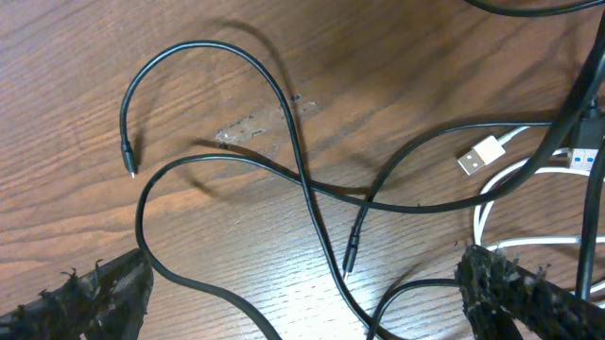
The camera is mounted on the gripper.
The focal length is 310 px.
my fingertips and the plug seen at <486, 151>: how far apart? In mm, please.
156 millimetres

